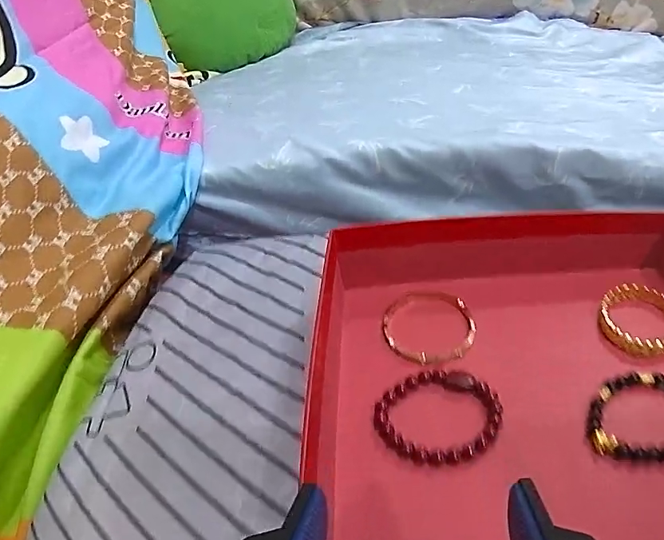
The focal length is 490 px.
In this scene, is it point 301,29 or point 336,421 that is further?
point 301,29

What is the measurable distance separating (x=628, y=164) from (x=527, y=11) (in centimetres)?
81.8

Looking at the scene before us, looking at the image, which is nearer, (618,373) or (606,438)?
(606,438)

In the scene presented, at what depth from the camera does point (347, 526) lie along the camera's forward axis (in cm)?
19.2

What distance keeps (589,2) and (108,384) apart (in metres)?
1.234

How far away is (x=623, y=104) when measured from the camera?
530mm

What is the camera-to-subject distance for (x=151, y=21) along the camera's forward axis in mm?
708

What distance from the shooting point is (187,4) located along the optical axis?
88.4 cm

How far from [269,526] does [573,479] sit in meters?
0.142

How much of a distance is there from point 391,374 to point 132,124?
1.406ft

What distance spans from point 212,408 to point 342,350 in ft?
0.272

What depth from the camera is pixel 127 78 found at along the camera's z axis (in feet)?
1.921

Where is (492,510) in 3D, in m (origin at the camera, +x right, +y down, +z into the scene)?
(0.068, 0.103, 0.185)

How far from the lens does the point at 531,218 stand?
29.2 cm

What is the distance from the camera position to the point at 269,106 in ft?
2.020

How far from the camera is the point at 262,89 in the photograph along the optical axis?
28.35 inches

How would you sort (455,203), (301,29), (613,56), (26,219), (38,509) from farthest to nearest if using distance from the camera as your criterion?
1. (301,29)
2. (613,56)
3. (455,203)
4. (26,219)
5. (38,509)

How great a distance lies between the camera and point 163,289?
0.386 m

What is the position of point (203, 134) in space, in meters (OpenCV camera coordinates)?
(-0.154, -0.164, 0.559)

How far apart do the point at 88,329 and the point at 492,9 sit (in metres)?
1.102

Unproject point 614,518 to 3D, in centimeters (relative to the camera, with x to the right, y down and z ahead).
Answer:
(12.0, 10.5, 16.6)

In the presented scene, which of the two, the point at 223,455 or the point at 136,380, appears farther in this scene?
the point at 136,380

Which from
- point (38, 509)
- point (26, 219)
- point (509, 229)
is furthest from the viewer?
point (26, 219)
